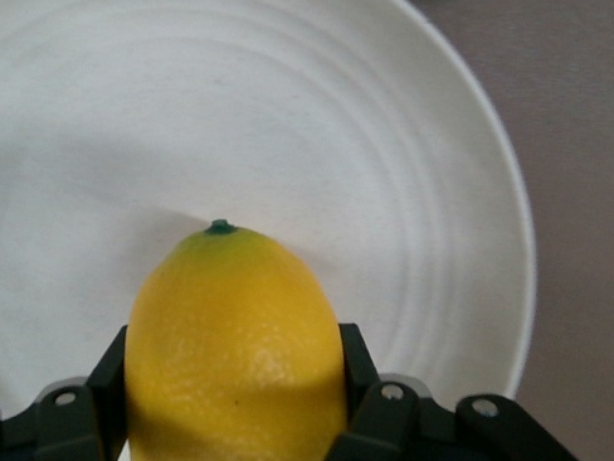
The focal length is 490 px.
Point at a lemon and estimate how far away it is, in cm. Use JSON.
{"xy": [234, 367], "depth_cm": 10.8}
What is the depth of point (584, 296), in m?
0.181
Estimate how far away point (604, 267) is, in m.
0.180
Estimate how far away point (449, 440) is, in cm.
10.2
